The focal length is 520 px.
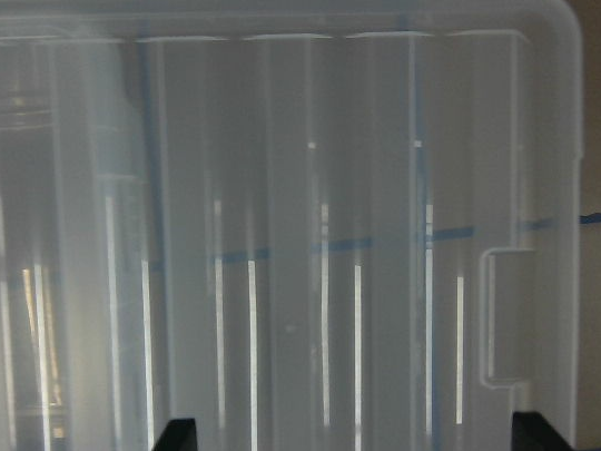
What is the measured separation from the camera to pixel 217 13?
0.33 metres

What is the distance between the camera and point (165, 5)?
31.5cm

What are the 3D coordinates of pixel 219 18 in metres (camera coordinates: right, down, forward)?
(-0.052, -0.132, 0.336)

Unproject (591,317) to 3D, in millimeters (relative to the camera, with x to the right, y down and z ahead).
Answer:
(288, 92, 503)

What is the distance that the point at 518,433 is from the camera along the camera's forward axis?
0.14 meters

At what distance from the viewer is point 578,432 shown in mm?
509

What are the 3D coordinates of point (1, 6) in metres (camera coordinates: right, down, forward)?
(-0.177, -0.130, 0.313)

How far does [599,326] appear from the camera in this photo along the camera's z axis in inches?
19.83

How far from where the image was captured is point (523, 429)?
0.13 meters

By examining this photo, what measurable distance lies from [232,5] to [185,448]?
28.7 centimetres

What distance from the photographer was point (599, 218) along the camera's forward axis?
1.635 ft

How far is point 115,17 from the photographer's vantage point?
1.049 ft

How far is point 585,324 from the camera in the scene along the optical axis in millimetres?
503
